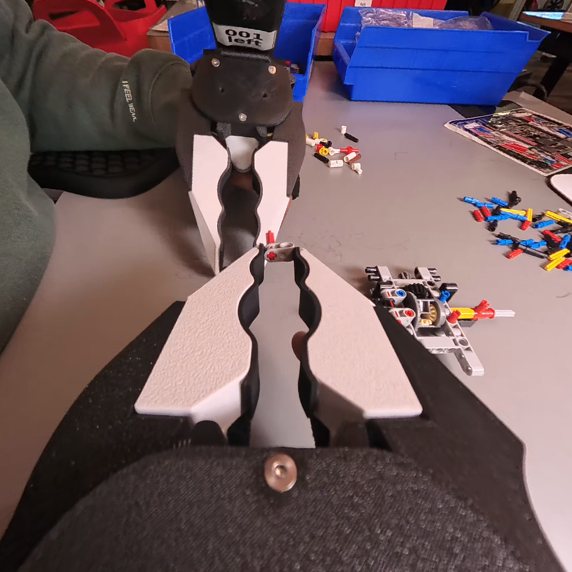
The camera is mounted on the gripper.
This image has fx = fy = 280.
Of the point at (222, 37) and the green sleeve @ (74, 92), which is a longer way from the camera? That's the green sleeve @ (74, 92).
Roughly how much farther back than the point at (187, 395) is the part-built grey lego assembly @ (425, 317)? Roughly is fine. By about 13 cm.
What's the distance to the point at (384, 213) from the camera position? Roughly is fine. It's 29 cm away.
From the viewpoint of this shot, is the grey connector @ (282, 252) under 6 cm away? No.
